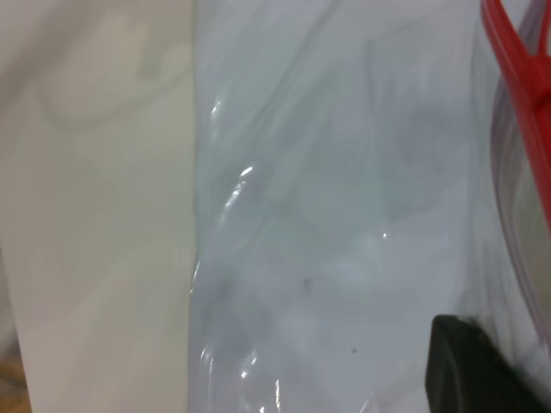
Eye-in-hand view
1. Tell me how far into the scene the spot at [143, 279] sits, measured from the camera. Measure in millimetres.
298
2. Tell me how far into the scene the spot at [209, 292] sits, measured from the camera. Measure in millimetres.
267
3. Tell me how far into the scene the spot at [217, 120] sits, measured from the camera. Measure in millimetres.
303
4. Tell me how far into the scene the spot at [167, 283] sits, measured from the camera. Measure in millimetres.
286
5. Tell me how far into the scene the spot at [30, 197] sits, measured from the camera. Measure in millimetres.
401
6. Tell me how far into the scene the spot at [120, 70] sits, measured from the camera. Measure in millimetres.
376
